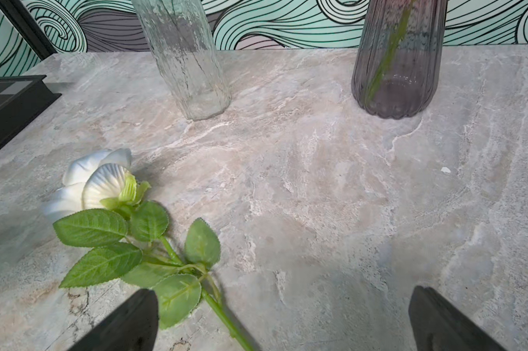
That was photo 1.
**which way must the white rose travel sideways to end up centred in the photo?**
right

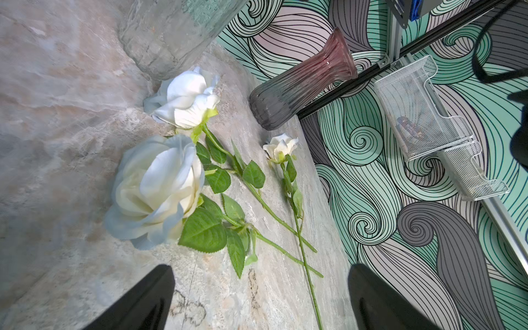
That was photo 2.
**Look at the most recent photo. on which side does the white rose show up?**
left

